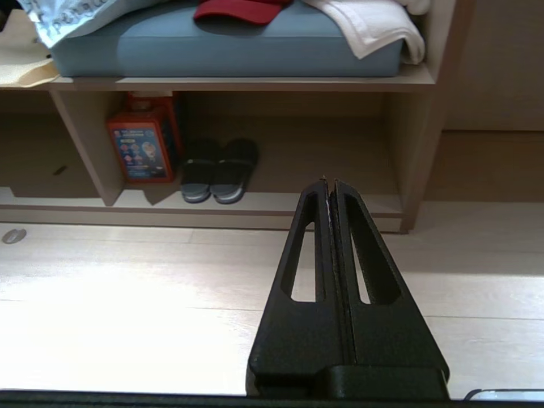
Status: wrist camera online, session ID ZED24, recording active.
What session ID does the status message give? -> ZED24
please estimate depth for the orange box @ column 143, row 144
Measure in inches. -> 39.8 inches
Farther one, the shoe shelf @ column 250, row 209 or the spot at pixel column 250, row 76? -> the shoe shelf @ column 250, row 209
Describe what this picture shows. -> A black gripper points across a pale wood floor towards a low wooden unit with a blue cushion on top and a few items stored in the open space below.
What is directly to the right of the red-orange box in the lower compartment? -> It is a pair of dark slide sandals.
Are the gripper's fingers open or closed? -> Closed, or nearly so
